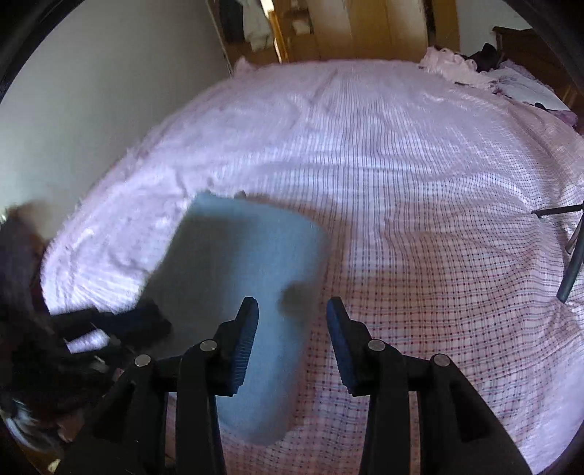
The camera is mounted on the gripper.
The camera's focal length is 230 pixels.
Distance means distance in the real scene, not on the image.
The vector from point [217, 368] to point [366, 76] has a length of 88.2 cm.
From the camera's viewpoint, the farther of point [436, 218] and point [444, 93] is point [444, 93].
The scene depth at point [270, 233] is 18.6 cm.
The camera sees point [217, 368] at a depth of 6.7 cm.
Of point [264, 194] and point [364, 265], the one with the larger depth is point [264, 194].
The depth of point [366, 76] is 60.5 cm.
